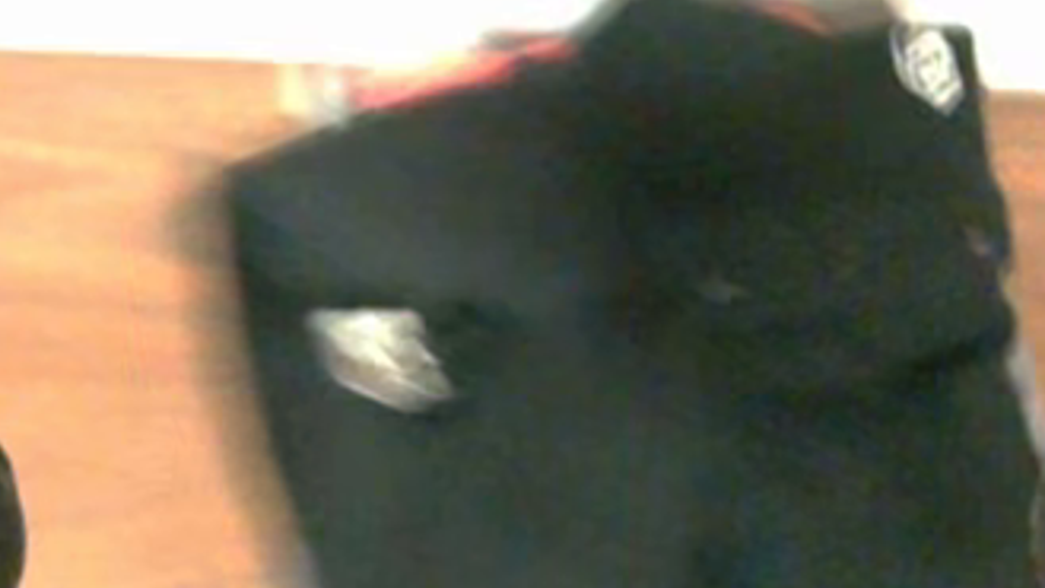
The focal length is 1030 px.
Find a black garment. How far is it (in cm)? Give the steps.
Position in the image: (687, 220)
Edges: (266, 416), (1008, 313)
Size in pixels = √((1008 - 266)² + (416 - 313)²) = 749 px
Real size ≈ 23.0 cm
Distance = focal length × real size / size in pixels = 1030 × 23.0 / 749 = 31.6 cm
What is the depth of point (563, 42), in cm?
33.0
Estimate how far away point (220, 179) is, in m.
0.309
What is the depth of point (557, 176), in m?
0.311
